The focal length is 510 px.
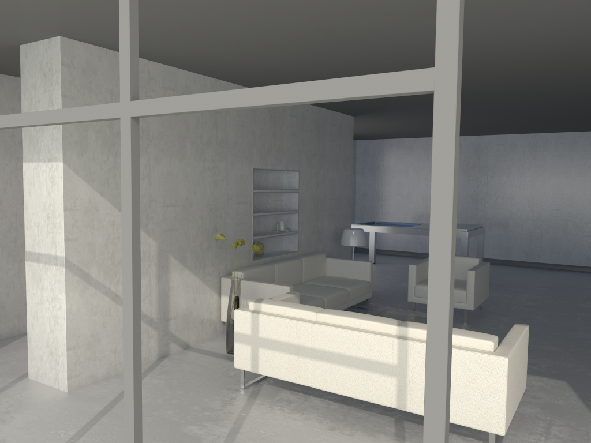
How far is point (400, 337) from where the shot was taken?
3.10 meters

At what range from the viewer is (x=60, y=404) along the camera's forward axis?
137 inches

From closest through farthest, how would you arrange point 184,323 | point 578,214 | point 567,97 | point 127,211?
point 127,211, point 184,323, point 567,97, point 578,214

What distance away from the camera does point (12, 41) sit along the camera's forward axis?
12.0ft

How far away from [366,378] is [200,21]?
8.00ft

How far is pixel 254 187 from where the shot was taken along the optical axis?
581 cm

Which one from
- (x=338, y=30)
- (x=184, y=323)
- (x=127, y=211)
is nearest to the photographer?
(x=127, y=211)

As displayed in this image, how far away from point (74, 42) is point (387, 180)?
8.21 metres

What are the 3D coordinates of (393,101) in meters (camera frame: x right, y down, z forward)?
(1.15, -1.42, 6.02)

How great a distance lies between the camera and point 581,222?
29.9ft

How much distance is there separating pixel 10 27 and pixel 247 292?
9.30ft

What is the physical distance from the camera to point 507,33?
10.9ft

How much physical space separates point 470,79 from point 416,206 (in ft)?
19.9

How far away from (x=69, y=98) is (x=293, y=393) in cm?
262

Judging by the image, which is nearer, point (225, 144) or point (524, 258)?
point (225, 144)

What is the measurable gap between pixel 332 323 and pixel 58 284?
1973 mm

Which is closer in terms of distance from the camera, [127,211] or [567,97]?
[127,211]

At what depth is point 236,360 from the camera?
3754mm

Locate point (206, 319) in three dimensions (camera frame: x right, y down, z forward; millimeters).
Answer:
(-855, 944, 4908)

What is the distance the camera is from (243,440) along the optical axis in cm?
302

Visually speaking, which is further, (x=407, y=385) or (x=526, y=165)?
(x=526, y=165)

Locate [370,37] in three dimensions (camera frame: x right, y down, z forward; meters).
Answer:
(0.50, -1.24, 3.43)

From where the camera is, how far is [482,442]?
3024 millimetres
